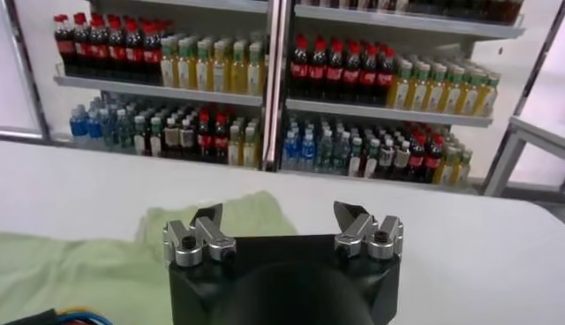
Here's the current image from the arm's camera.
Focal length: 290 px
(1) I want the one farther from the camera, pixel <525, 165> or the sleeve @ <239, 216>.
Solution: Pixel <525, 165>.
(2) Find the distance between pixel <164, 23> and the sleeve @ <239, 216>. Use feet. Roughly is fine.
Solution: 4 feet.
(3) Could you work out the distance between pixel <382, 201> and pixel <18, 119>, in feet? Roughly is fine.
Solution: 8 feet.
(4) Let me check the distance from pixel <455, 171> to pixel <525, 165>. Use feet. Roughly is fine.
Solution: 4 feet.
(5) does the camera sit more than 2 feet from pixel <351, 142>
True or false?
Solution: True.
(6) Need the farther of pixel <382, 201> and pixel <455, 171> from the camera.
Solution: Pixel <455, 171>.
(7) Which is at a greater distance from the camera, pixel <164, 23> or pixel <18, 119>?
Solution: Pixel <18, 119>.
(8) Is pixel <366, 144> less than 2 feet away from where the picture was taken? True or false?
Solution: False.
